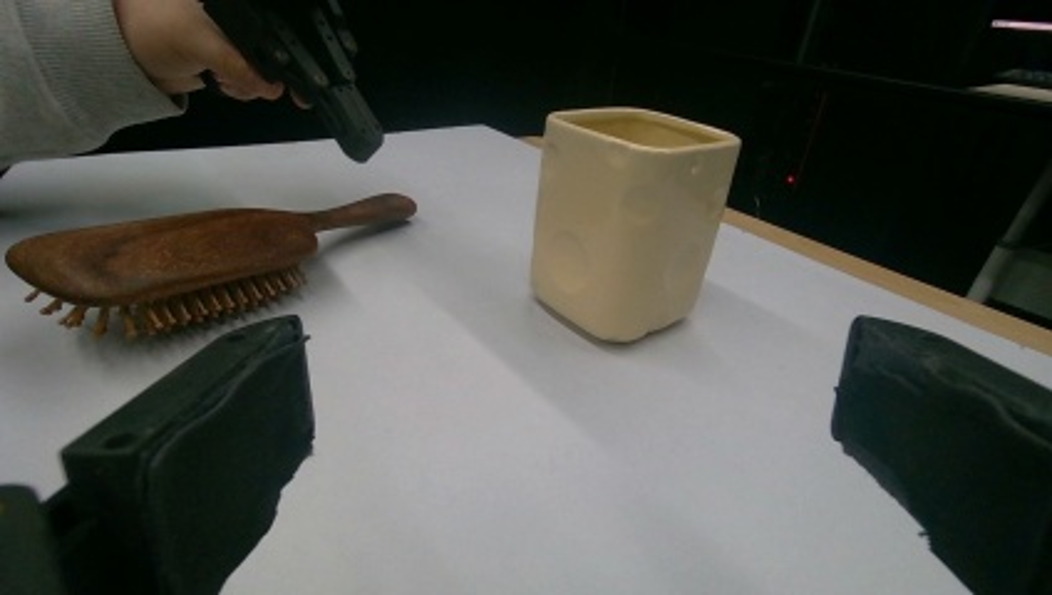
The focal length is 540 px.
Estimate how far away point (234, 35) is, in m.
0.294
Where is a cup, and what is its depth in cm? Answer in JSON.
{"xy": [636, 164], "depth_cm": 24.0}
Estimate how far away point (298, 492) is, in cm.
19.9
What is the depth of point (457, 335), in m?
0.295
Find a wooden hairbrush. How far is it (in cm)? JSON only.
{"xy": [179, 268], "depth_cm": 25.8}
